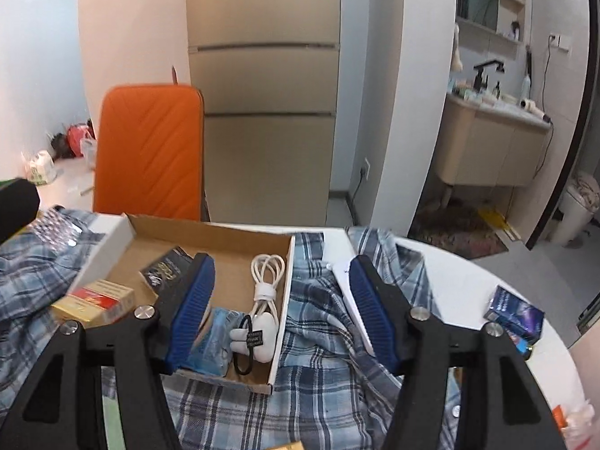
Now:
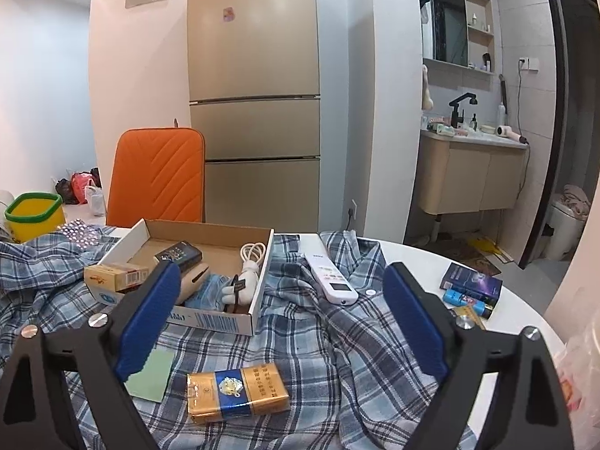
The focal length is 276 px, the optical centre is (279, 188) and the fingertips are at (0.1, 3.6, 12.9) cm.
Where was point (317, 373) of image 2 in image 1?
[349, 444]
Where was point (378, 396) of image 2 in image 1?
out of view
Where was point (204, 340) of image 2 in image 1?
[211, 402]
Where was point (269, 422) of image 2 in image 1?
out of view
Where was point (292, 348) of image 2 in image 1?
[320, 411]
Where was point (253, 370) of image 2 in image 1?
out of view
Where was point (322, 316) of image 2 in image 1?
[358, 373]
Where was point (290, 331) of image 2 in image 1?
[317, 386]
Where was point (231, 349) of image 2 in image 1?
[246, 415]
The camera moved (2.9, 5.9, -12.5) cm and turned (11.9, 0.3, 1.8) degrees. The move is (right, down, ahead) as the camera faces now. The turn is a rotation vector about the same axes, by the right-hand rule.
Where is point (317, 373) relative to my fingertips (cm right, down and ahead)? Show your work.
In image 1: (349, 444)
Lens distortion: too large to triangulate
Depth ~ 23.0 cm
Right of the camera ~ 3.9 cm
Down from the camera ~ 18.7 cm
From the fingertips = (right, down, depth) - fingertips = (3.9, 18.7, 23.0) - (0.1, 3.6, 12.9) = (3.8, 15.1, 10.1) cm
Between the fingers? no
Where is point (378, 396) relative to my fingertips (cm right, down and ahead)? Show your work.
In image 1: out of view, so can't triangulate
Depth ~ 18.2 cm
Right of the camera ~ 8.9 cm
Down from the camera ~ 18.7 cm
From the fingertips = (right, down, depth) - fingertips = (8.9, 18.7, 18.2) - (0.1, 3.6, 12.9) = (8.8, 15.1, 5.3) cm
Between the fingers? no
